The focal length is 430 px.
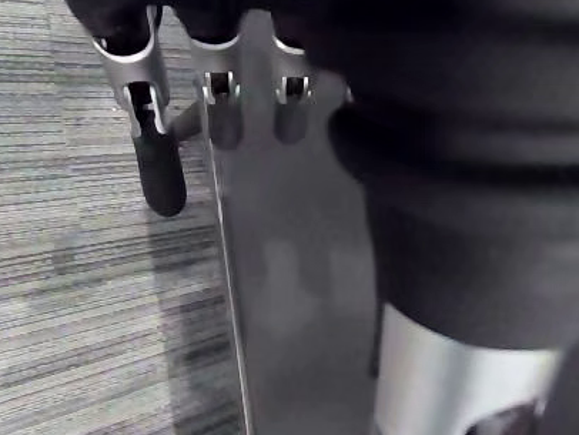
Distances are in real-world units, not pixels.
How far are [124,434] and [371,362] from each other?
449 mm

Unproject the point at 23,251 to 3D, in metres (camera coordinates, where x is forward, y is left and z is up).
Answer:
(0.523, 0.325, -0.042)

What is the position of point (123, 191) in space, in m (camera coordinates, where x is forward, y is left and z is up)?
(0.589, 0.228, 0.035)

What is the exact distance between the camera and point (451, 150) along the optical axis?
0.062 metres

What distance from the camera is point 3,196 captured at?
511mm

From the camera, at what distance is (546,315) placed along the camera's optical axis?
0.068 m

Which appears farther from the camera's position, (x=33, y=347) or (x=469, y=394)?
(x=33, y=347)

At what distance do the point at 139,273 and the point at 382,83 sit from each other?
0.593 metres

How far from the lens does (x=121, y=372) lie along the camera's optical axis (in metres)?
0.594

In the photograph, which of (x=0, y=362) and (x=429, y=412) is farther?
(x=0, y=362)

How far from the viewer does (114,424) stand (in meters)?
0.589

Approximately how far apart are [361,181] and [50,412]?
617 mm

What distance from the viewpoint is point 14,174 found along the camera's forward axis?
0.517 m

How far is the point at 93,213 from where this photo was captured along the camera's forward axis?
1.860ft

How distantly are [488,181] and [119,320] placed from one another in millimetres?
606

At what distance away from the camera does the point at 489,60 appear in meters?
0.053

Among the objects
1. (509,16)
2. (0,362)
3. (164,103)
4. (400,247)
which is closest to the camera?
(509,16)

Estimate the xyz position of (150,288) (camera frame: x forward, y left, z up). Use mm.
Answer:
(613, 197, -101)

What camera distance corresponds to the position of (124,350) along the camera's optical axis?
1.953 ft

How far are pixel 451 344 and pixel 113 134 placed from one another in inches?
23.05

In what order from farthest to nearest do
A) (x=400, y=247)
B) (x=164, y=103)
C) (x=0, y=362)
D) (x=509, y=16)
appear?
(x=0, y=362) → (x=164, y=103) → (x=400, y=247) → (x=509, y=16)

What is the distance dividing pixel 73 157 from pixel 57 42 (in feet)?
0.486
